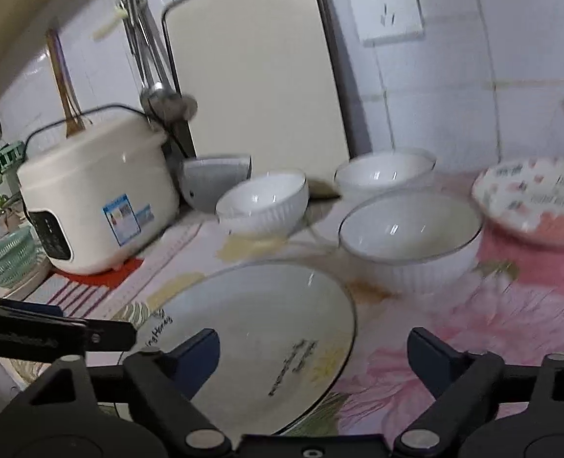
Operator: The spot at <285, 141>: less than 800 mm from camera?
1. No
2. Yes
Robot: 2
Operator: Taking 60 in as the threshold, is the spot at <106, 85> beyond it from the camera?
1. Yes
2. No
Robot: 2
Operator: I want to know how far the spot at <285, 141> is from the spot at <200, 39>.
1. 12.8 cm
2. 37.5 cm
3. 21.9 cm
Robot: 3
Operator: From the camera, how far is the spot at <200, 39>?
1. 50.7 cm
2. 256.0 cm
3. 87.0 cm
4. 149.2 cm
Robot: 1
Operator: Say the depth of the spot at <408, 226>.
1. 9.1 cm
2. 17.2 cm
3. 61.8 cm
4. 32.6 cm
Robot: 4
